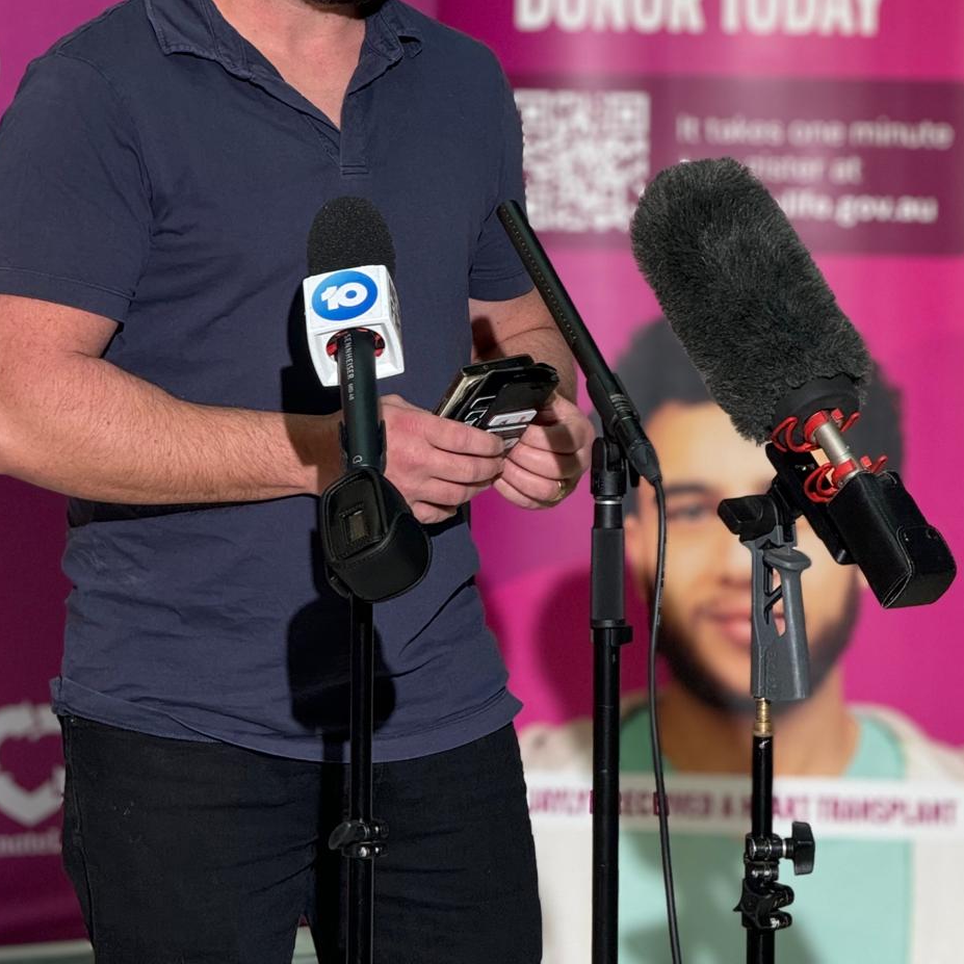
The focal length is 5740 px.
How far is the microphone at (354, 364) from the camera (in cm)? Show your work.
Edge pixels: (333, 200), (382, 602)
Physical size parallel to the image plane ≈ 27.9 cm
Size in the image = √((382 - 333)² + (602 - 200)²) = 405 px
Depth = focal length · physical size / size in the image = 5740 · 27.9 / 405 = 395.4 cm
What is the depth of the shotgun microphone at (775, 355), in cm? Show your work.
Edge pixels: (665, 169), (932, 602)
Physical size parallel to the image plane ≈ 37.2 cm
Size in the image = √((932 - 665)² + (602 - 169)²) = 509 px
Depth = focal length · physical size / size in the image = 5740 · 37.2 / 509 = 419.5 cm
